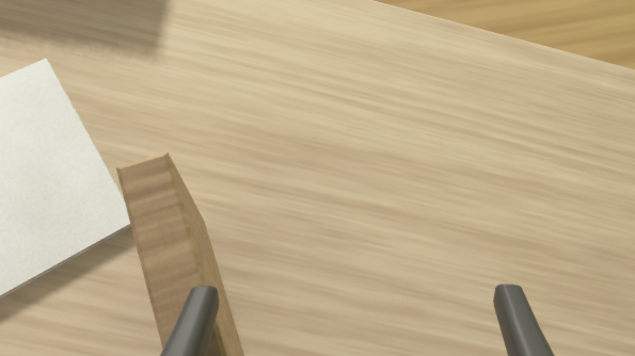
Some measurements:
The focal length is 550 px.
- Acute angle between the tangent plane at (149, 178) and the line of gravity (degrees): 90 deg
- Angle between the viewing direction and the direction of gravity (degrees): 16 deg
